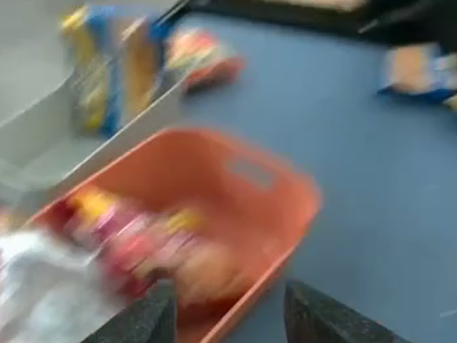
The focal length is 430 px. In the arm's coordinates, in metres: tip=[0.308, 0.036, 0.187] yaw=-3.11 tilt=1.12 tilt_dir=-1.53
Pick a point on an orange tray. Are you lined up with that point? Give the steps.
Orange tray: at (257, 207)
Spot straight below the gripper: below the picture
Error right in the picture ≈ 0.039 m
Error up in the picture ≈ 0.191 m
Picture right, in the arm's axes = (cos(yaw), sin(yaw)) = (cos(-3.11), sin(-3.11)) = (-1.000, -0.032)
Picture up, in the arm's axes = (-sin(yaw), cos(yaw)) = (0.032, -1.000)
Move = error right × picture right + error up × picture up = 0.039 × (-1.000, -0.032) + 0.191 × (0.032, -1.000) = (-0.033, -0.192) m
Target = tip + move = (0.308, 0.036) + (-0.033, -0.192) = (0.275, -0.156) m
Length of the move = √((-0.033)² + (-0.192)²) = 0.195 m
Lined up (within 0.02 m)? 0.195 ≥ 0.02, so no
